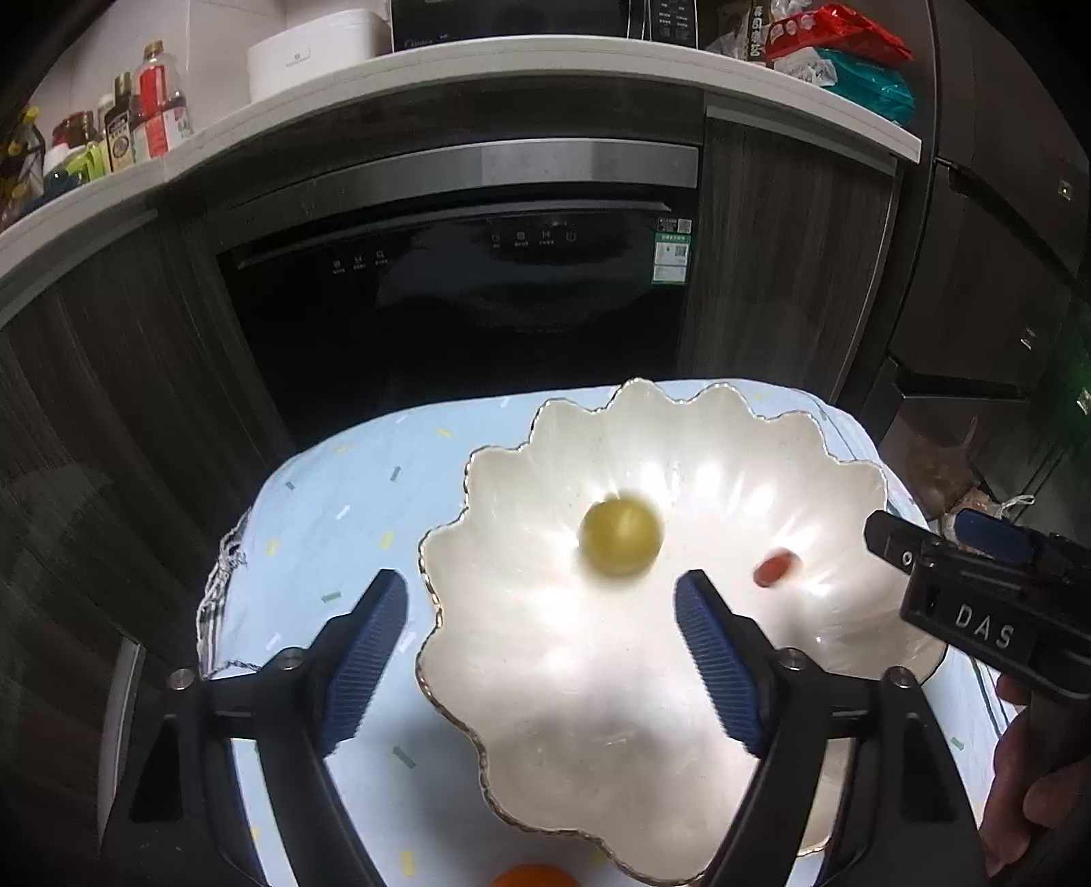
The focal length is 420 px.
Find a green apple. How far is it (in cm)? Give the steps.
Position in the image: (621, 537)
Endpoints: (579, 536), (663, 536)
Span in pixels = 663 - 579 = 84 px
True span ≈ 4.8 cm
Depth = focal length * true span / span in pixels = 420 * 4.8 / 84 = 24.0 cm
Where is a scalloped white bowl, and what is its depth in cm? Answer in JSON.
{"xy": [846, 477], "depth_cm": 22.3}
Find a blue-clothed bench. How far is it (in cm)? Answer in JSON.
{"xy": [341, 490], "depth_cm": 30.7}
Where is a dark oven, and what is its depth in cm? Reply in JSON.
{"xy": [465, 287], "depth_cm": 45.3}
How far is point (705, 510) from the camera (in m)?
0.270
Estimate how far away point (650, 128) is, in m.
0.323
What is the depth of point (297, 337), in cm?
46.9
